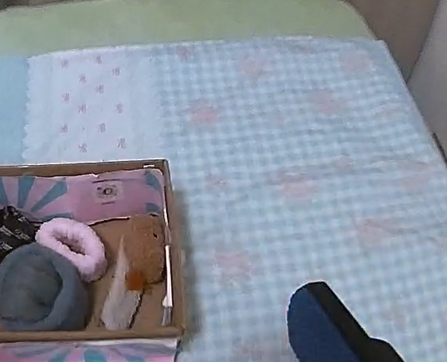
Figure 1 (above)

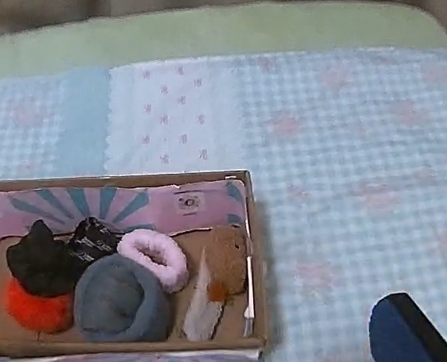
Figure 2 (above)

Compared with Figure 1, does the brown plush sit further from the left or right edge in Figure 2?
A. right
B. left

B. left

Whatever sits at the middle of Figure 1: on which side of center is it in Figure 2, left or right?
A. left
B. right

B. right

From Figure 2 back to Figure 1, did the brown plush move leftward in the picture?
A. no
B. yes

B. yes

